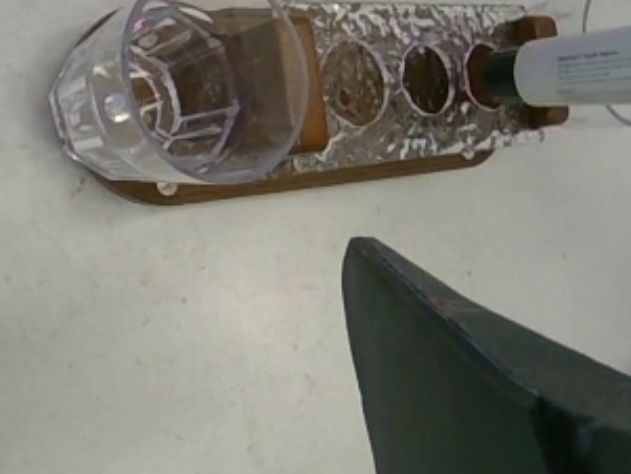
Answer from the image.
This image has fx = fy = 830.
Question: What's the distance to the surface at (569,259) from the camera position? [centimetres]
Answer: ~63.4 cm

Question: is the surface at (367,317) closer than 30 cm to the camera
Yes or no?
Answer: Yes

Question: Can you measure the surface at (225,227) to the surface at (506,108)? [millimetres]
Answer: ~159 mm

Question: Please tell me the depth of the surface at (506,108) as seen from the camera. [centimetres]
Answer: ~44.5 cm

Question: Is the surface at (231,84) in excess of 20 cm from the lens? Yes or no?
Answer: Yes

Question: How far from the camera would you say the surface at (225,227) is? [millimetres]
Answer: ~442 mm

